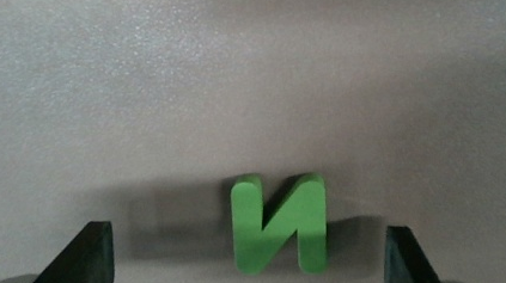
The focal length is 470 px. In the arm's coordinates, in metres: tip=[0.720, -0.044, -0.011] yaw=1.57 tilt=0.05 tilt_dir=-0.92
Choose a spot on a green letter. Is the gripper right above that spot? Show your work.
Green letter: at (300, 214)
Where the gripper would land: (249, 248)
Error right in the picture ≈ 0.019 m
Error up in the picture ≈ 0.020 m
Picture right, in the arm's axes = (cos(yaw), sin(yaw)) = (cos(1.57), sin(1.57)) = (0.001, 1.000)
Picture up, in the arm's axes = (-sin(yaw), cos(yaw)) = (-1.000, 0.001)
Move = error right × picture right + error up × picture up = 0.019 × (0.001, 1.000) + 0.020 × (-1.000, 0.001) = (-0.020, 0.019) m
New position = tip + move = (0.720, -0.044) + (-0.020, 0.019) = (0.700, -0.025) m
Length of the move = √((-0.020)² + 0.019²) = 0.028 m
Lined up (within 0.02 m)? 0.028 ≥ 0.02, so no
